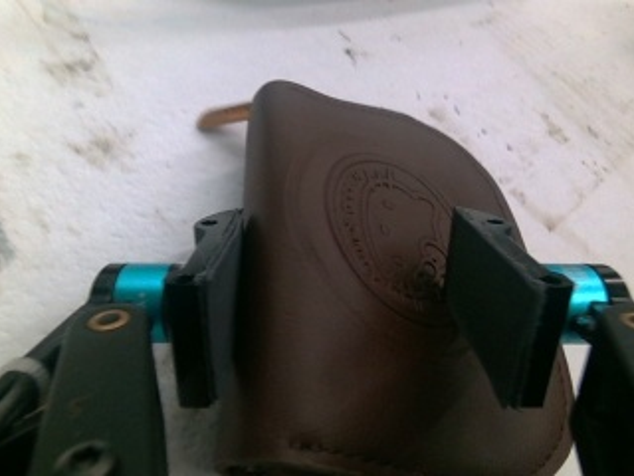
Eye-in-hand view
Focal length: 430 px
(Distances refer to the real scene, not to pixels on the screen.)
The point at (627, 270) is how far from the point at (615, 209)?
Around 0.038 meters.
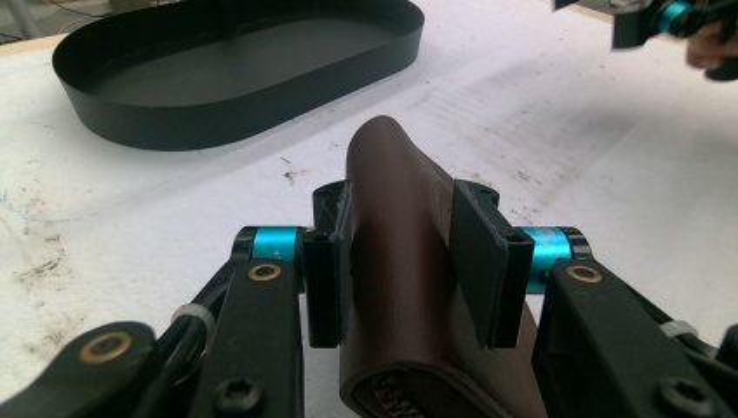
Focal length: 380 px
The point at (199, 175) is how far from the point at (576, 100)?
Around 0.302 meters.
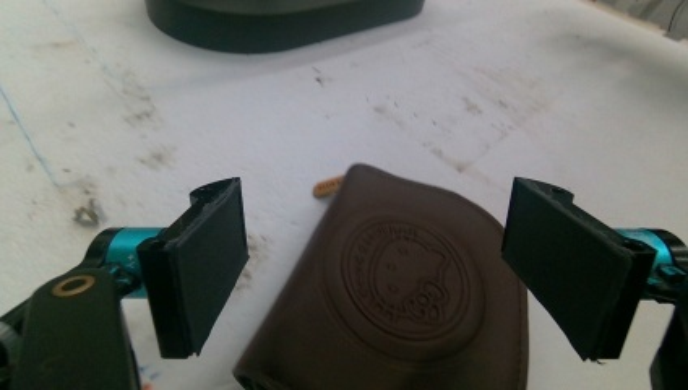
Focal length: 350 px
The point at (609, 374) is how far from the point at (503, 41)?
Around 0.327 meters.
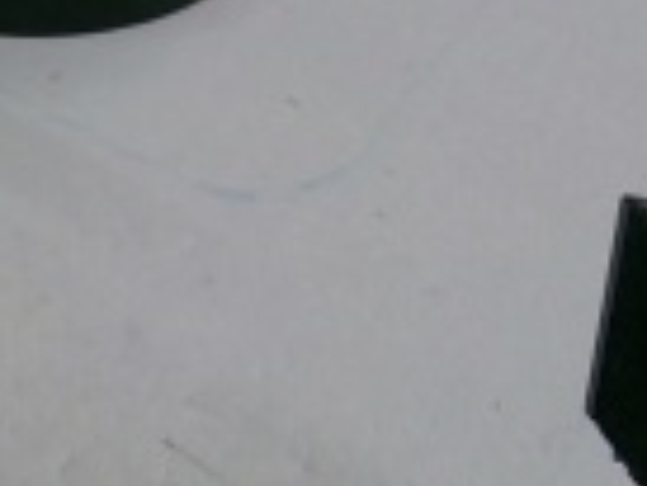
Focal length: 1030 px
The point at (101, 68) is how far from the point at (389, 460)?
Around 0.128 meters.
